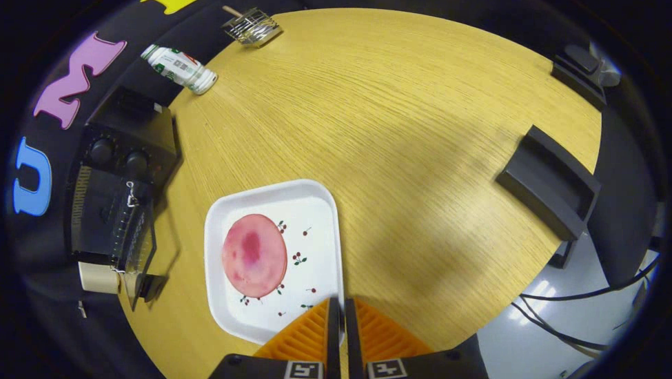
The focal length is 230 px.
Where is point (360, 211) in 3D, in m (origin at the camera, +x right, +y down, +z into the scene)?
(0.018, 0.019, 0.169)

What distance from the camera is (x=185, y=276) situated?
0.771 feet

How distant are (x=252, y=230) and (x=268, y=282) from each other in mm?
55

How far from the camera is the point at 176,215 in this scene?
0.277 m

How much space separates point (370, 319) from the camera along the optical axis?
10.6cm

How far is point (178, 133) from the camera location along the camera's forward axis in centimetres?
36.6

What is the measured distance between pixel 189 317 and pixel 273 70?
1.407 feet

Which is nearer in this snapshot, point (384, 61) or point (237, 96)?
point (384, 61)

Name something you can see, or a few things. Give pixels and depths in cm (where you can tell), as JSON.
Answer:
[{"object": "table", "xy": [418, 125], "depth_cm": 17.1}, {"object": "plate", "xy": [314, 194], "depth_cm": 18.1}, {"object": "oven", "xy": [117, 188]}]

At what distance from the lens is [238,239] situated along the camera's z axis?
194 millimetres

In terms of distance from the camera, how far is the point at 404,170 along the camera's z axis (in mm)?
165

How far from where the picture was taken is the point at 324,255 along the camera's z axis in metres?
0.163

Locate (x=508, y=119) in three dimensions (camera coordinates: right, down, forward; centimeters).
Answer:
(14.3, -7.2, 14.0)

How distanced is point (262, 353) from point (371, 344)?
0.051 m

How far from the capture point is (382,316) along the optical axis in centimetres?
10.9

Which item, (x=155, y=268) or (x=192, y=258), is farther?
(x=155, y=268)

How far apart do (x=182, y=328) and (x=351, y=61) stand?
483 mm
